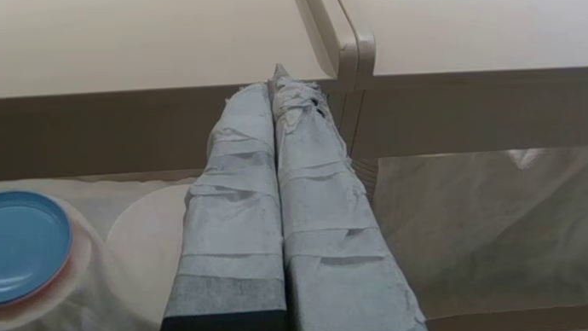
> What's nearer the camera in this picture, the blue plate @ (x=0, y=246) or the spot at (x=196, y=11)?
The spot at (x=196, y=11).
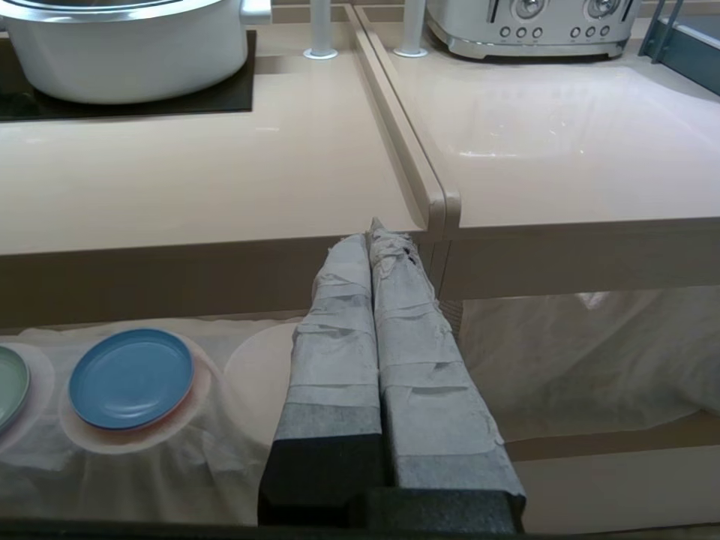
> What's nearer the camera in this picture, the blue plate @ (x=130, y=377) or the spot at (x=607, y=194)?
The spot at (x=607, y=194).
